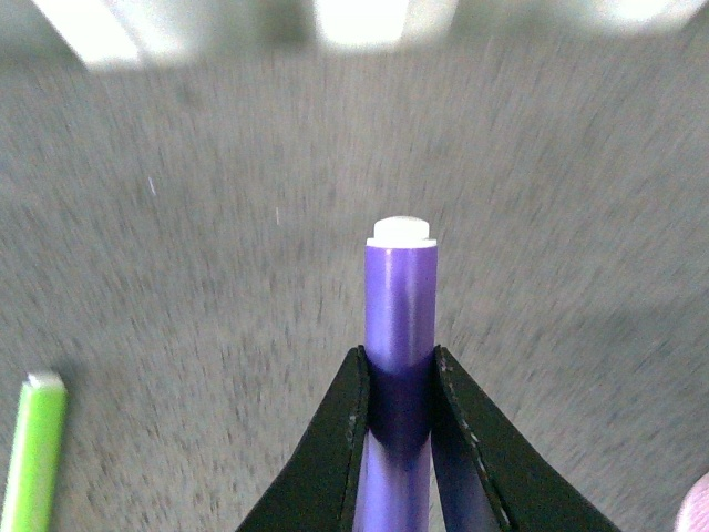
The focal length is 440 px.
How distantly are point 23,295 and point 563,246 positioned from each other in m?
0.289

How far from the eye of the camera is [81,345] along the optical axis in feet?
0.720

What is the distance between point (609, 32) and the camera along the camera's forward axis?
0.923 feet

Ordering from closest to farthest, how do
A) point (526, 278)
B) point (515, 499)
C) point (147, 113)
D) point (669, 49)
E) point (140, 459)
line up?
point (515, 499), point (140, 459), point (526, 278), point (147, 113), point (669, 49)

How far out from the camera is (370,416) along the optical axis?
0.075 metres

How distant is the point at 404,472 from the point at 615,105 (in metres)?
0.283

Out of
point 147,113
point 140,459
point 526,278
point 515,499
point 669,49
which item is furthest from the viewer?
point 669,49

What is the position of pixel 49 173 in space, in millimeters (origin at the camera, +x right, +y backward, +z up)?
(-173, -248, 56)

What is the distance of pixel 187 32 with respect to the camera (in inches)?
9.70

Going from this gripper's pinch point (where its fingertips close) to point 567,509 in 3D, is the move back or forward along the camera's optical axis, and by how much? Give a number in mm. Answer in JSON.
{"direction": "back", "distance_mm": 44}

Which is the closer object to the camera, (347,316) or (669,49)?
(347,316)

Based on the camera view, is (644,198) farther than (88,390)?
Yes

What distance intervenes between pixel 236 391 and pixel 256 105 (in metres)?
0.167

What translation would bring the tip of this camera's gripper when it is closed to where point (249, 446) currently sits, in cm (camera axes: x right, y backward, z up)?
(-5.8, -10.7, -6.1)

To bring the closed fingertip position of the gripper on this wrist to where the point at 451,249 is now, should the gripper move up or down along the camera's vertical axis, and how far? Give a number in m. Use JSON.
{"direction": "up", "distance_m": 0.034}

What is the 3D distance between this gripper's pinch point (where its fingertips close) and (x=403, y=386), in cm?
1.4

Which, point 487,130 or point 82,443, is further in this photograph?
point 487,130

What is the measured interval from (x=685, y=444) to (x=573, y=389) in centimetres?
5.8

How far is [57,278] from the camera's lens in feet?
0.753

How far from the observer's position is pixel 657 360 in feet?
0.747

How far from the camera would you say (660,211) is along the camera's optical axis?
254 mm

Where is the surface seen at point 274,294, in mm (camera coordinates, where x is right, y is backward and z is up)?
(-42, -231, -11)

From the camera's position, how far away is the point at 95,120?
260 millimetres

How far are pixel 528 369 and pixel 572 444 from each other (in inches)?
1.58

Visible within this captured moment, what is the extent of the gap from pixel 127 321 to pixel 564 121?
0.276m

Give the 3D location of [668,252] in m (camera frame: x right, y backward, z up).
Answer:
(0.177, -0.247, 0.011)

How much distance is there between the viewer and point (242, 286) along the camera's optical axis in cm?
23.2
